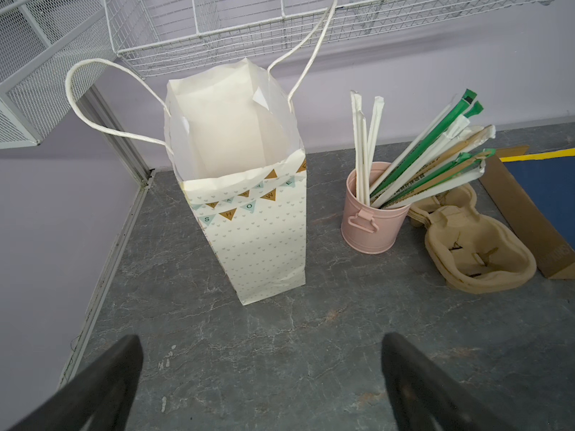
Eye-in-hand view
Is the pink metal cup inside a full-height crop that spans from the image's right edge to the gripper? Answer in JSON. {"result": "yes"}
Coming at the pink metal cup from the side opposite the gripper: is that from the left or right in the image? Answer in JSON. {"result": "right"}
